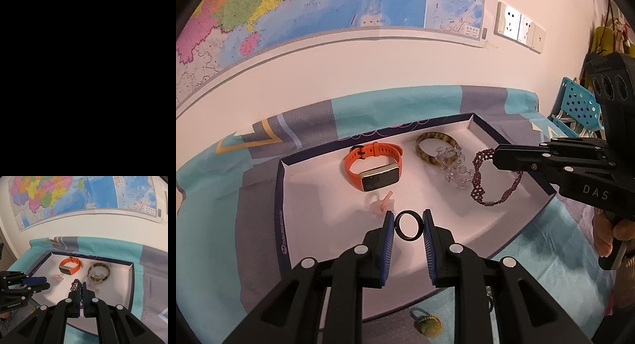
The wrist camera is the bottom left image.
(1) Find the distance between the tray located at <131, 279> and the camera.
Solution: About 16.6 cm from the camera.
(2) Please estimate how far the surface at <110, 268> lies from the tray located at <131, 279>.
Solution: That's roughly 7.2 cm.
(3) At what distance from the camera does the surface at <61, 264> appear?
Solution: Estimated at 25.5 cm.
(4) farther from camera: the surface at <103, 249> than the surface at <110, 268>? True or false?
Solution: true
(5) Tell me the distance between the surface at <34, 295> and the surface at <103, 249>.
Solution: Best guess: 28.5 cm.
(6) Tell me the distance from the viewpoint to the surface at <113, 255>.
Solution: That's 28.1 cm.
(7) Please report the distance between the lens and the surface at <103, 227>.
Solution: Estimated at 26.0 cm.
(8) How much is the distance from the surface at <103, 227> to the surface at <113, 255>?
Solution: ~10.6 cm
